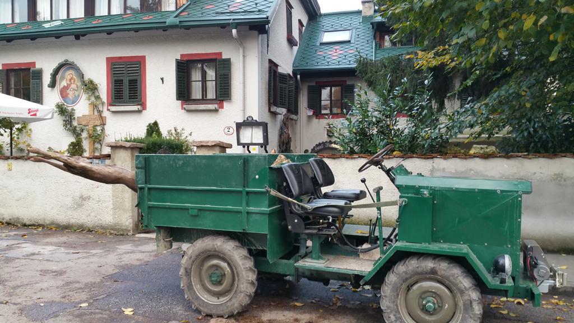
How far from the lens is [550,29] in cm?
510

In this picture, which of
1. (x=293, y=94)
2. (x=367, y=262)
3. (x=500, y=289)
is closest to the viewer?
(x=500, y=289)

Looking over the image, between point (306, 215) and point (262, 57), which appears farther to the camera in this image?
point (262, 57)

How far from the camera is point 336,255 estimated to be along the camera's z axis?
487 cm

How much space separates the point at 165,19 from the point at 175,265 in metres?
7.45

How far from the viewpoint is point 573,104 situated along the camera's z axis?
708 cm

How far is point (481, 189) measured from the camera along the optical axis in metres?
3.93

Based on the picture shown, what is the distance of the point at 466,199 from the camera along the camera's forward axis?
13.1ft

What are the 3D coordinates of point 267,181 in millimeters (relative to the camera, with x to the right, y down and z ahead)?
(-198, 203, 4523)

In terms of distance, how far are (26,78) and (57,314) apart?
440 inches

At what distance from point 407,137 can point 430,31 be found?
246cm

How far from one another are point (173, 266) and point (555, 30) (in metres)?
5.77

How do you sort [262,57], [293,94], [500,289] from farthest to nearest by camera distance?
[293,94] > [262,57] > [500,289]

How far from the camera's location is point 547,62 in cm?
705

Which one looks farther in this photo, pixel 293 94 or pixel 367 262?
pixel 293 94

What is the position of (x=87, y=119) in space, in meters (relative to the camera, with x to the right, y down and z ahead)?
(-5.63, -1.18, 12.88)

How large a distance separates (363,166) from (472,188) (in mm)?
1094

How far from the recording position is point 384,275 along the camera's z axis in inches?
171

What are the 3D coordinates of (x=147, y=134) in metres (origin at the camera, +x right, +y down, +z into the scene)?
(-3.73, -0.73, 12.19)

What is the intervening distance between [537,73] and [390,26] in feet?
26.4

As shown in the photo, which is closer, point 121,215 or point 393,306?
point 393,306

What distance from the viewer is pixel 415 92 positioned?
11930 millimetres

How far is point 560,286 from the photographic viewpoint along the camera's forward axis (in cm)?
386
